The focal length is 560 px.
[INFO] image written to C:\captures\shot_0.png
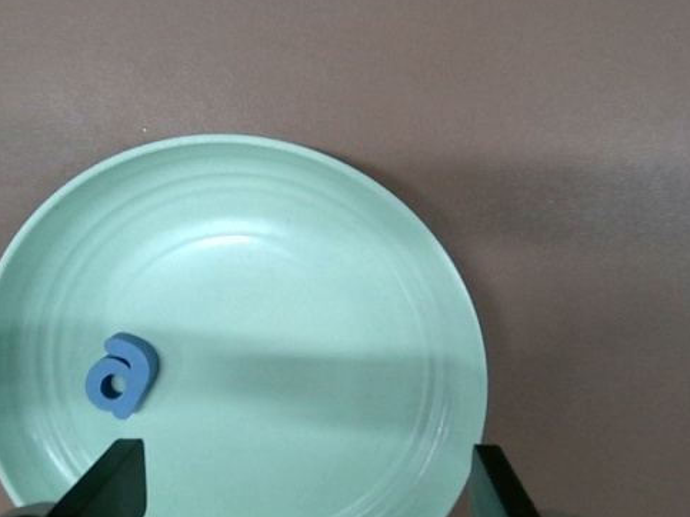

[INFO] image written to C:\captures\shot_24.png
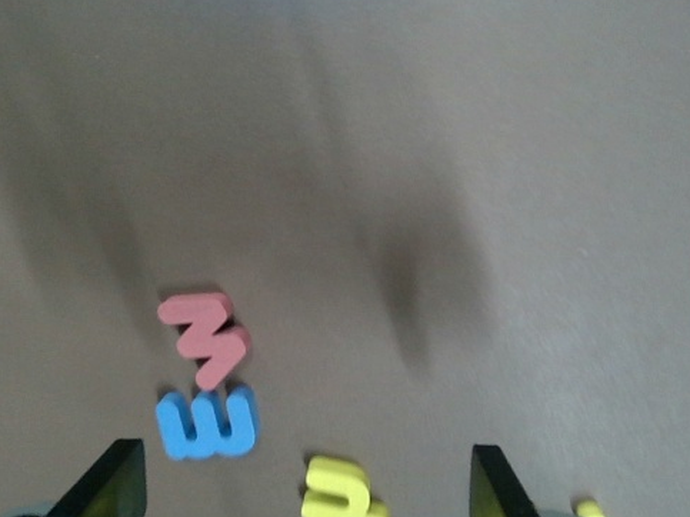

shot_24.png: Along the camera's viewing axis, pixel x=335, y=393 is 20.3 centimetres out.
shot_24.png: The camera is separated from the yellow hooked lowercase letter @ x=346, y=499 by 20.8 centimetres.
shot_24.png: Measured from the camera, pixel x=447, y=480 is 20.5 centimetres away.
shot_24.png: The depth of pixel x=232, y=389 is 20.7 centimetres.
